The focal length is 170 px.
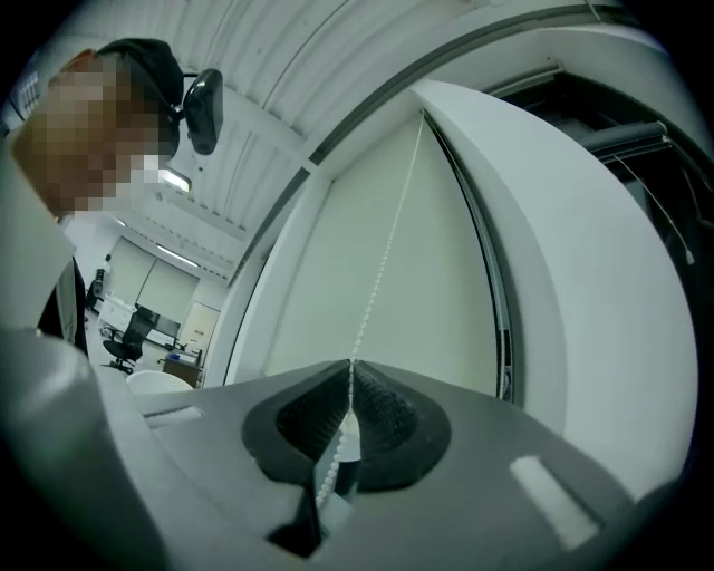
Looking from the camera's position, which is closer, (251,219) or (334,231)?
(334,231)

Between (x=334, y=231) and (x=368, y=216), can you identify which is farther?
(x=334, y=231)

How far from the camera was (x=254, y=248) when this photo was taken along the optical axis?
218.8 cm

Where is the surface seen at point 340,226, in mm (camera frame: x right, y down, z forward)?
(-66, -213, 642)

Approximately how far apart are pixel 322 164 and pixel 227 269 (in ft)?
11.800

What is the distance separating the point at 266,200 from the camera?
1.649 metres

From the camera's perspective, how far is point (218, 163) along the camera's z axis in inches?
47.52

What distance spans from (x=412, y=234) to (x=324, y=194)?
881 millimetres

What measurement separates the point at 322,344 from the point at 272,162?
5.351 ft

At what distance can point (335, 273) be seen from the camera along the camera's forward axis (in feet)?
1.692

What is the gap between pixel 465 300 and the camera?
0.745 ft

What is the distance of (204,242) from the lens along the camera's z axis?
262.6 cm

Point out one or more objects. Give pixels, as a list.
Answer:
- chain (382, 269)

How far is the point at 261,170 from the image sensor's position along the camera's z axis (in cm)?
131.1

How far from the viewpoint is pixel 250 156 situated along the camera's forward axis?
3.866 feet

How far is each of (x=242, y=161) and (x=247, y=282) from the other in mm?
1454

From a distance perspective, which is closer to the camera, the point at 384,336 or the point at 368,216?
the point at 384,336

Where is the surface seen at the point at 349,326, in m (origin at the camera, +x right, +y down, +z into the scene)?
(-0.018, 0.102, 0.373)
